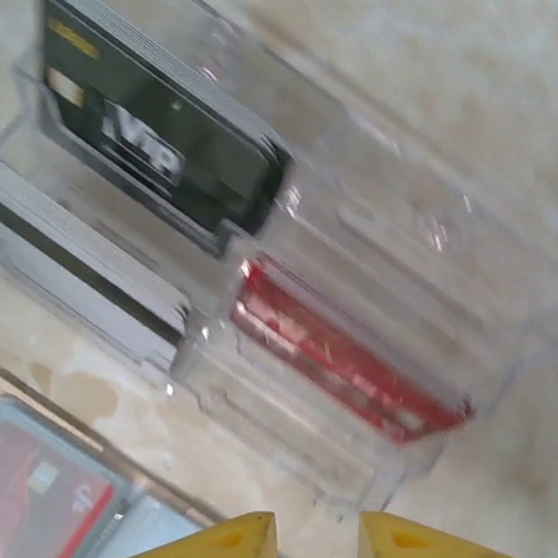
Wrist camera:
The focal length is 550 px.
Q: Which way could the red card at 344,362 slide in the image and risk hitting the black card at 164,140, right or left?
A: Left.
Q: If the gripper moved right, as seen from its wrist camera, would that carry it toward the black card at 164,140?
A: No.
